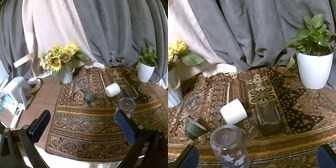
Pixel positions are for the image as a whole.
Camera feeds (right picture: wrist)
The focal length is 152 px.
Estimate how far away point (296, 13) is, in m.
0.504
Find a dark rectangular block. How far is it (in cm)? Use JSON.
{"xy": [268, 118], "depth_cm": 40.8}
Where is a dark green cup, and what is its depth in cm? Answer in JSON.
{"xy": [194, 128], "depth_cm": 41.5}
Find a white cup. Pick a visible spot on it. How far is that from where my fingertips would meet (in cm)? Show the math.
Where the fingertips would meet: at (258, 145), depth: about 12.9 cm
White cup: at (233, 114), depth: about 44.5 cm
Forward = object depth - fingertip depth = 44.5 - 12.9 = 31.6 cm
Right of the fingertips: about -7.1 cm
Down from the fingertips: about -0.3 cm
Straight-line distance = sqrt(forward^2 + right^2 + down^2) = sqrt(31.6^2 + (-7.1)^2 + (-0.3)^2) = 32.4 cm
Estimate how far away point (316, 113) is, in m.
0.462
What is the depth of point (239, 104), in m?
0.448
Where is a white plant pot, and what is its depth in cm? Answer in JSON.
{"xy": [314, 71], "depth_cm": 50.2}
